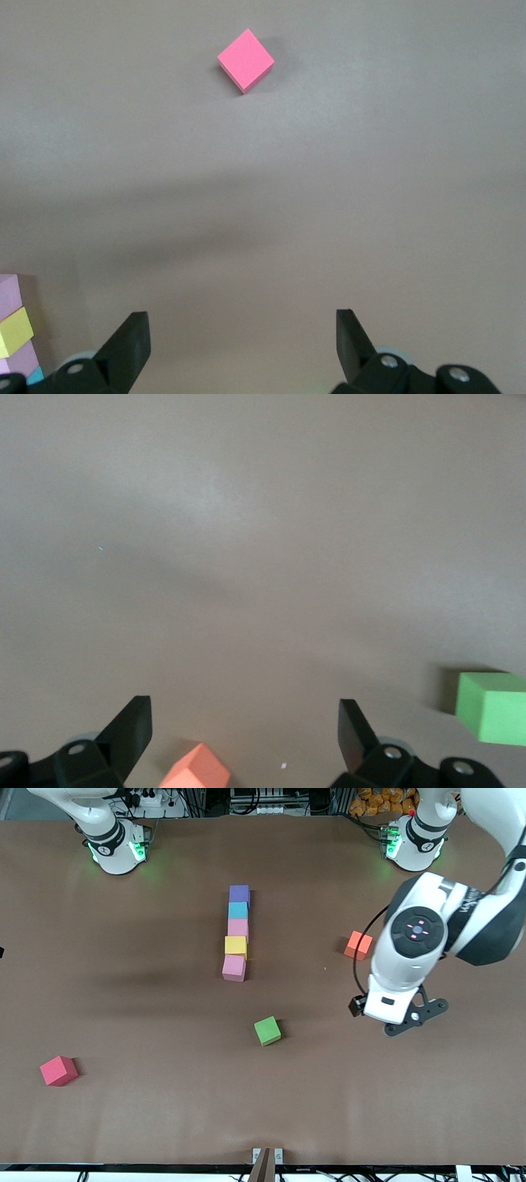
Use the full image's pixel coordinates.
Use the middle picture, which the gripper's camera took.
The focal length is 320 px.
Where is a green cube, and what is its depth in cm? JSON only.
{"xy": [492, 706], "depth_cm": 33.9}
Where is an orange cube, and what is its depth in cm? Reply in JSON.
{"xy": [195, 769], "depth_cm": 41.6}
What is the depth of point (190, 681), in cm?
45.2
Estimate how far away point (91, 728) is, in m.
0.48
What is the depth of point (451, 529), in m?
0.38
